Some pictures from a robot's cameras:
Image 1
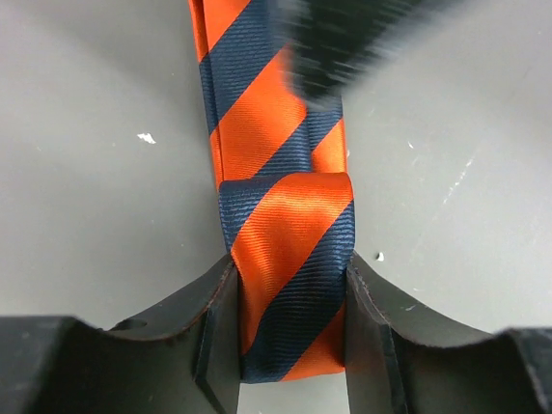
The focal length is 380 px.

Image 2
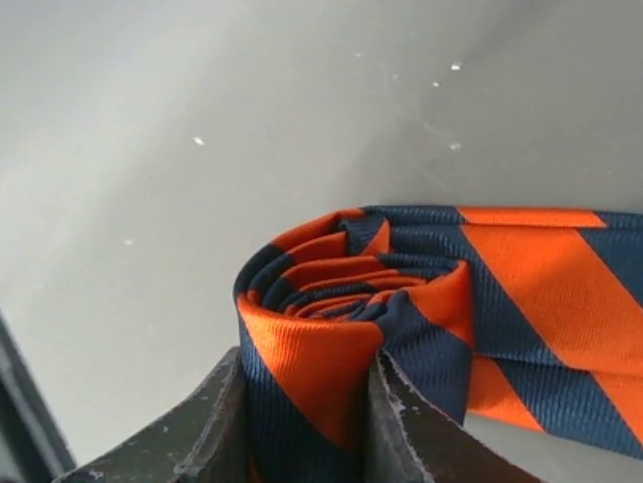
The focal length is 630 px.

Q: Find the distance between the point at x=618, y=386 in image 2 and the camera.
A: 150 mm
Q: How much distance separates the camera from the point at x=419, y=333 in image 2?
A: 143 mm
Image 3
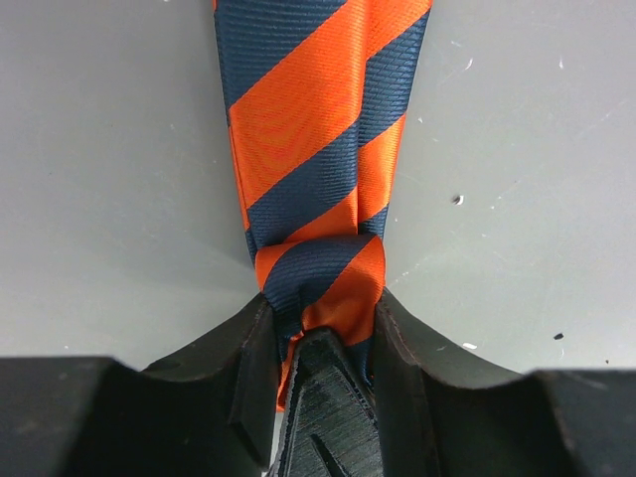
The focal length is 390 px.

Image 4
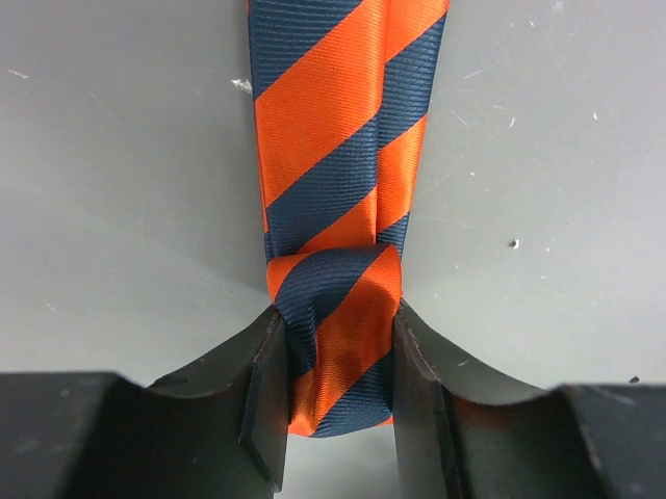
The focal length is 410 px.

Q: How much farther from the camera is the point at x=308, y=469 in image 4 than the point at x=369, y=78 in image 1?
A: 59 mm
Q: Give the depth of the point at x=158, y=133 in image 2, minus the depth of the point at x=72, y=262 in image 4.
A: 92 mm
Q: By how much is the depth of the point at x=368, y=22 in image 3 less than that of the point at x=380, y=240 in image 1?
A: 68 mm
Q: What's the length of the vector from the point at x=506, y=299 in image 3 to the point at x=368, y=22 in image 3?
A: 133 mm
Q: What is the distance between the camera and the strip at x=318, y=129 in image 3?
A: 101 mm
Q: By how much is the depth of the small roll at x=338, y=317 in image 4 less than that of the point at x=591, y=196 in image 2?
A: 35 mm
